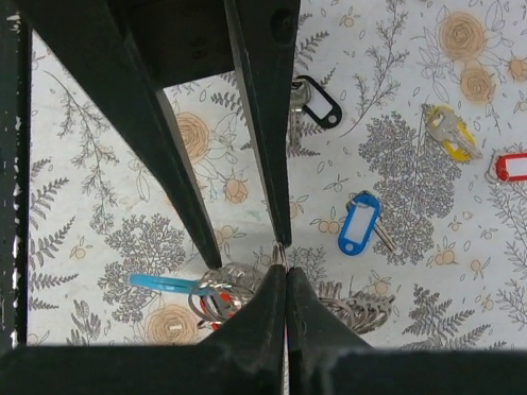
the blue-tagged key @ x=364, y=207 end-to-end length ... 5.0 centimeters
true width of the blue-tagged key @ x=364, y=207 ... 2.3 centimeters
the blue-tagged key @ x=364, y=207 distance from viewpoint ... 31.8 centimeters
